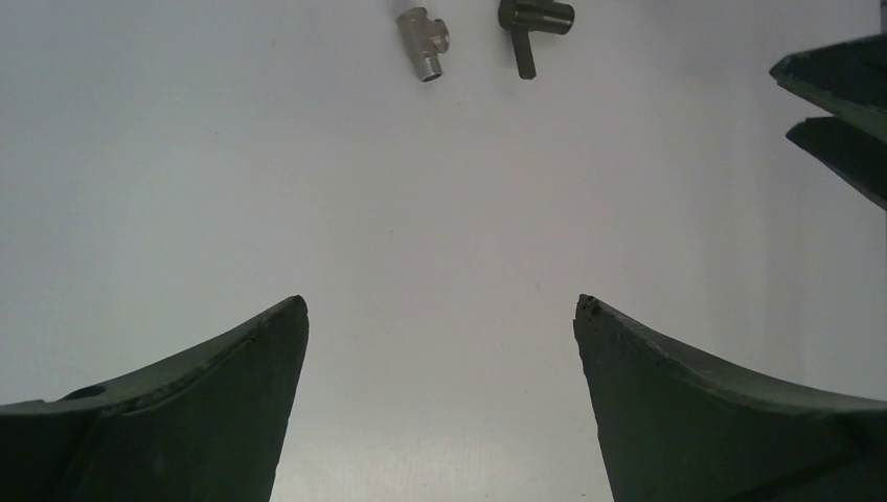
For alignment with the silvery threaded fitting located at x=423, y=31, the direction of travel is left.
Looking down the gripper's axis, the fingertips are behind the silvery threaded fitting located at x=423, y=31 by 27.3 cm.
